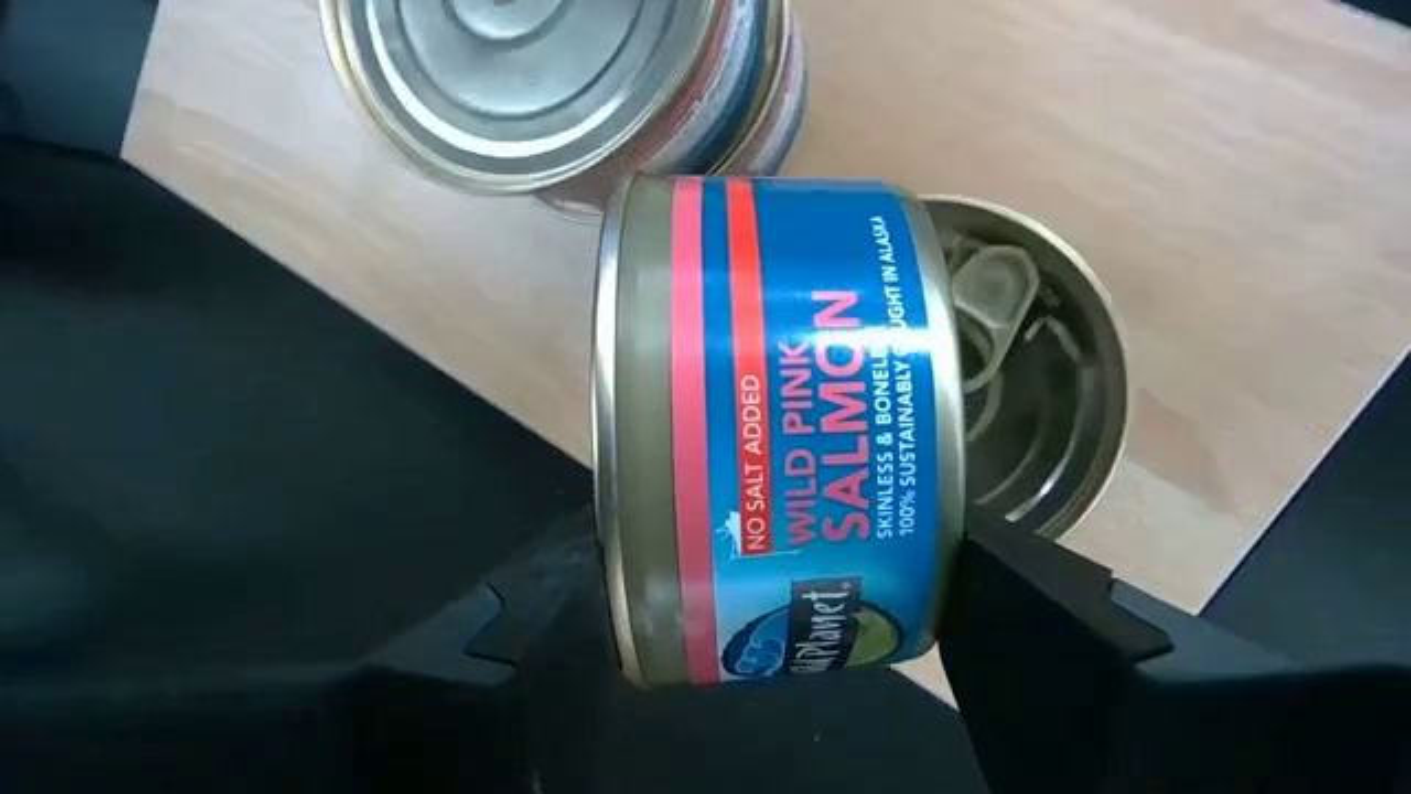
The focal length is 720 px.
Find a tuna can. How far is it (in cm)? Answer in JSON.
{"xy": [781, 420], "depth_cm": 8.2}
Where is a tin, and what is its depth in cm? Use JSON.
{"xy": [508, 89], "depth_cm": 13.5}
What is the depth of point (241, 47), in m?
0.26
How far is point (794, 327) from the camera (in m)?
0.08
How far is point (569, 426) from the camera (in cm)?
23.7
